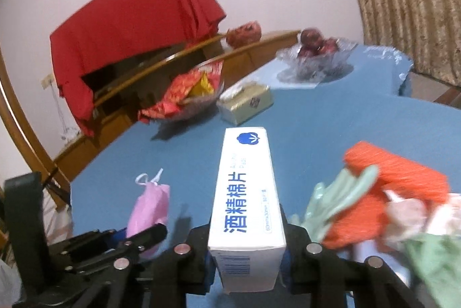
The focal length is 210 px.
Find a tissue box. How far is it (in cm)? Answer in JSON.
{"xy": [246, 100], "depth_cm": 46.6}
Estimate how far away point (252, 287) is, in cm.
10.4
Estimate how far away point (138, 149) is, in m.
0.60
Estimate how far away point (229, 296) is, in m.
0.19
